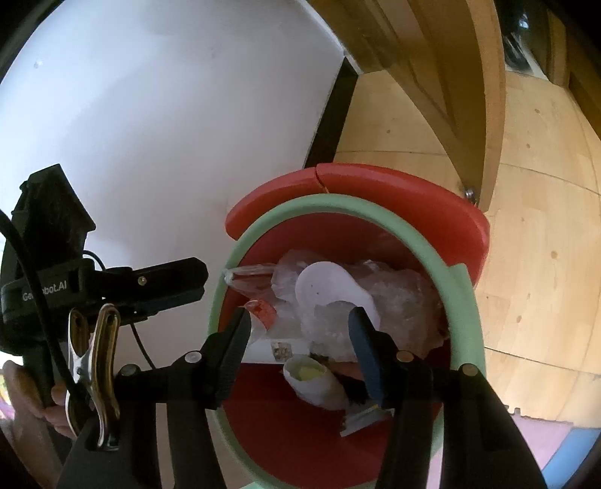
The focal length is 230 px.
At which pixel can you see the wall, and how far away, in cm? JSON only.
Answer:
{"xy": [150, 112], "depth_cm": 34.7}

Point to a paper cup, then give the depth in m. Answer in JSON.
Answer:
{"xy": [315, 383], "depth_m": 0.183}

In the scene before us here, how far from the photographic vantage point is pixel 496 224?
439 millimetres

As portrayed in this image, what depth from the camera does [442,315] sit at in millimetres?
158

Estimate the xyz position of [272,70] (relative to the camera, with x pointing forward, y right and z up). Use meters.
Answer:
(0.534, -0.078, 0.549)

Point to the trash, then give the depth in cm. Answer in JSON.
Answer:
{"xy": [338, 296], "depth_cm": 15.9}

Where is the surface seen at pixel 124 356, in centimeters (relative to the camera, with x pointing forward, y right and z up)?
(40.2, -42.1, -24.8)

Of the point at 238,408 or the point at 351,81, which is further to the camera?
the point at 351,81

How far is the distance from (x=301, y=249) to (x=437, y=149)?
63.7cm

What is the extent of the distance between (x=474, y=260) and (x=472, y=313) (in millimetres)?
53

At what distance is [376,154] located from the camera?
70.5cm

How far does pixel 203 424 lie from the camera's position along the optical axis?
0.155 feet

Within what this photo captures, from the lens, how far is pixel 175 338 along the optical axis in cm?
51.1

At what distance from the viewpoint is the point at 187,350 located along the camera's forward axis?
54.0 centimetres

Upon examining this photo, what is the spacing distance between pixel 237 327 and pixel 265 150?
0.600 meters

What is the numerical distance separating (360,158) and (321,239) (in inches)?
25.29

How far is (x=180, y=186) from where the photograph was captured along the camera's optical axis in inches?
17.83

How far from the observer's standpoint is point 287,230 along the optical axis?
0.218 metres

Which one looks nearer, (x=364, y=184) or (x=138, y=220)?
(x=364, y=184)

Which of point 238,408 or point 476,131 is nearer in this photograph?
point 238,408
